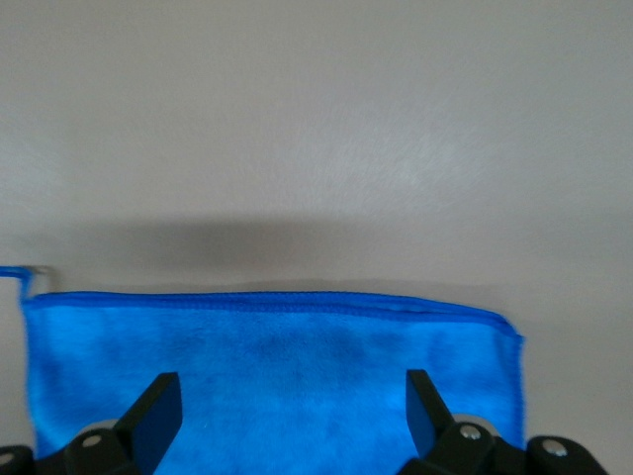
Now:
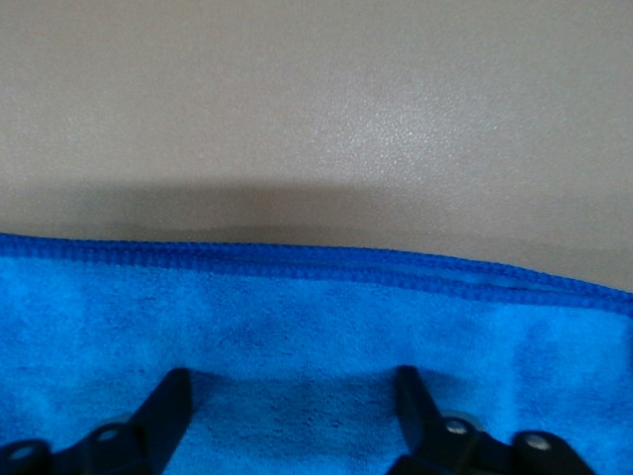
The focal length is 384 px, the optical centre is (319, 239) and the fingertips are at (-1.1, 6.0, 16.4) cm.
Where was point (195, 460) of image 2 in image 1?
[230, 432]
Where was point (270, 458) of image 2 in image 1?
[278, 428]
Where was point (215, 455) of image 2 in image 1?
[242, 428]
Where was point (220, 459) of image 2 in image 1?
[246, 430]
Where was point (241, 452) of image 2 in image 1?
[259, 424]
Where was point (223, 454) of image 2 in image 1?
[247, 427]
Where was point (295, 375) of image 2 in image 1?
[291, 373]
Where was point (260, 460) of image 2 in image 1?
[271, 429]
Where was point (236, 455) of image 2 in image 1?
[256, 427]
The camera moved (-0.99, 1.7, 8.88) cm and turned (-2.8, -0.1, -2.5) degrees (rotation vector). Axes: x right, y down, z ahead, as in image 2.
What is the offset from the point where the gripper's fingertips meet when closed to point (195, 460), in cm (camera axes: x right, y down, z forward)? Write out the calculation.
Same point in image 1: (230, 432)
Lens distortion: small
With the camera's turn undone = (230, 432) rotated by (2.8, 0.1, 2.5) degrees = (225, 405)
Parallax in y = 405 - 460 = -55 px
Pixels from centre = 405 - 239 = 166 px
Depth = (focal length · move down - pixels from centre · move ahead) / parallax = (384 · 1.7 - 166 · 8.88) / (-55) = (652.8 - 1474.08) / (-55) = -821.28 / (-55) = 14.9 cm
Right of the camera ≈ -4.9 cm
Down from the camera ≈ 8.7 cm
From the fingertips = (right, down, depth) - fingertips = (-4.9, 8.7, 14.9) - (-1.1, 6.0, 16.4) = (-3.8, 2.7, -1.5) cm
If I closed now, would that point be between the fingertips? no
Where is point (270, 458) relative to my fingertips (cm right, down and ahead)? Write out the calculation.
Same point in image 1: (278, 428)
Lens distortion: small
With the camera's turn undone = (278, 428) rotated by (2.8, 0.1, 2.5) degrees = (272, 403)
Parallax in y = 403 - 458 = -55 px
Pixels from centre = 403 - 239 = 164 px
Depth = (focal length · move down - pixels from centre · move ahead) / parallax = (384 · 1.7 - 164 · 8.88) / (-55) = (652.8 - 1456.32) / (-55) = -803.52 / (-55) = 14.6 cm
Right of the camera = (x - centre x) · depth / focal length = (270 - 319) · 14.6 / 384 = -1.9 cm
Down from the camera = (y - centre y) · depth / focal length = (458 - 239) · 14.6 / 384 = 8.3 cm
From the fingertips = (right, down, depth) - fingertips = (-1.9, 8.3, 14.6) - (-1.1, 6.0, 16.4) = (-0.8, 2.3, -1.8) cm
If I closed now, would that point be between the fingertips? no
